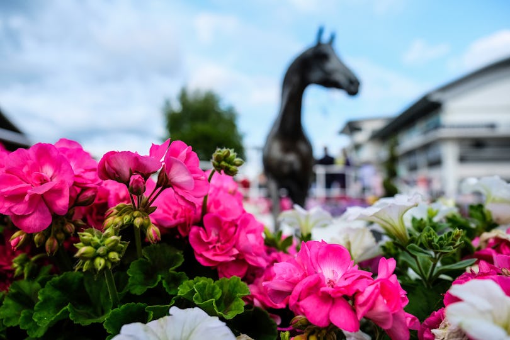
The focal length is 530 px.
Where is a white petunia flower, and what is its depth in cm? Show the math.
Position in the image: (387, 214)
Edges: (344, 215), (417, 204)
Apparent span = √((417 − 344)² + (215 − 204)²) = 74 px
Physical span ≈ 6.0 cm
Depth = focal length × physical span ÷ apparent span = 530 × 6.0 ÷ 74 = 43.0 cm
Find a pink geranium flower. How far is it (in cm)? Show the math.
Position in the image: (320, 285)
Edges: (274, 266), (351, 298)
Apparent span = √((351 − 274)² + (298 − 266)²) = 83 px
Physical span ≈ 5.8 cm
Depth = focal length × physical span ÷ apparent span = 530 × 5.8 ÷ 83 = 37.0 cm
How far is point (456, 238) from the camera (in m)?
0.399
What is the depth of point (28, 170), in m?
0.393
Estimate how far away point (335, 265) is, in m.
0.374
